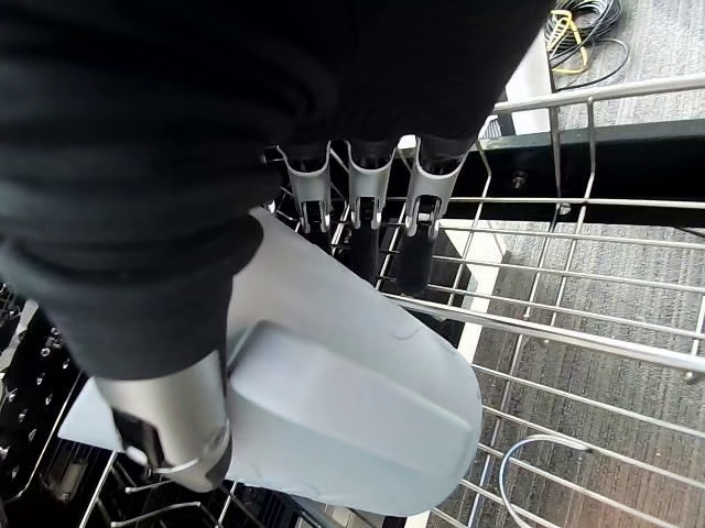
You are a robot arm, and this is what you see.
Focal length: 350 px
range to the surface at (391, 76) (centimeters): 6.5
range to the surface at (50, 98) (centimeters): 4.2
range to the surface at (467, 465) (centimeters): 12.1
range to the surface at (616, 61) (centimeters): 87.9
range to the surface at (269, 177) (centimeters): 6.3
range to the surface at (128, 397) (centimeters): 6.7
